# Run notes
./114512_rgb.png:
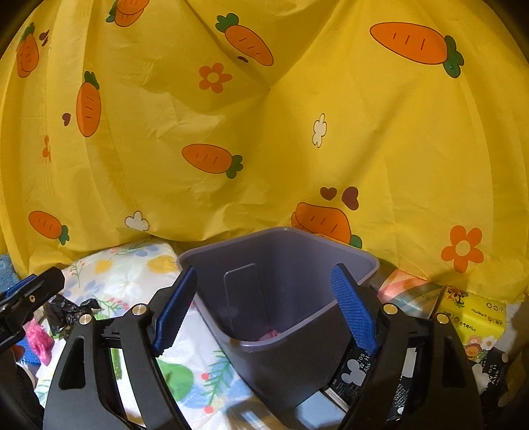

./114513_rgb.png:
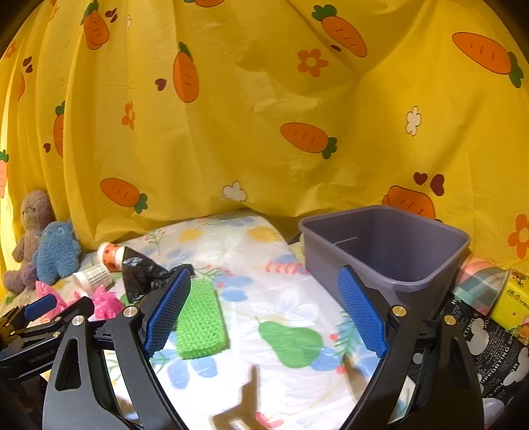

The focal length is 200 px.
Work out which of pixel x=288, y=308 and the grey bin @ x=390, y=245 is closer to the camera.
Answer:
pixel x=288, y=308
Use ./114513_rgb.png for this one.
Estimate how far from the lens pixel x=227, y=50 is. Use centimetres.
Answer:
approximately 42.4 cm
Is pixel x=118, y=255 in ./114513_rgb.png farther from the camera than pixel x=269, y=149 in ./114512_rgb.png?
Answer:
nope
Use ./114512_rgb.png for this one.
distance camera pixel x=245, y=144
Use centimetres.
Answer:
approximately 53.7 cm
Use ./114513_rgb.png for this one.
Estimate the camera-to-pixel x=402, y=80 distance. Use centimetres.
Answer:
approximately 31.5 cm
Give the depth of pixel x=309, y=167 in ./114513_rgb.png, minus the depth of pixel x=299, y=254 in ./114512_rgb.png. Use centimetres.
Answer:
17.5 cm
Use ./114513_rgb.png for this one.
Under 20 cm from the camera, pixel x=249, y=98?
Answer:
nope
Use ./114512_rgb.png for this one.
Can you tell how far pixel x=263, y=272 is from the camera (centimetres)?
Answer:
approximately 41.2 cm
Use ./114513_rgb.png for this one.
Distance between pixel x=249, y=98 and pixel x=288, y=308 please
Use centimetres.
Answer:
approximately 50.7 cm
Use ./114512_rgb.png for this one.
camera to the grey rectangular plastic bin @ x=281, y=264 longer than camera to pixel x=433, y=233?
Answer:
yep
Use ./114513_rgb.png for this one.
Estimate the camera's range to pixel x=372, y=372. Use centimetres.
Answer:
approximately 14.0 cm
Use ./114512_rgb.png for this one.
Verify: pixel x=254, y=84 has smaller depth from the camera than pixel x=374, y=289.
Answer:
nope
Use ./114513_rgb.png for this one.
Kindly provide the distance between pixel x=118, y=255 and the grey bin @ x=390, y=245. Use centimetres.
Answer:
approximately 59.8 cm
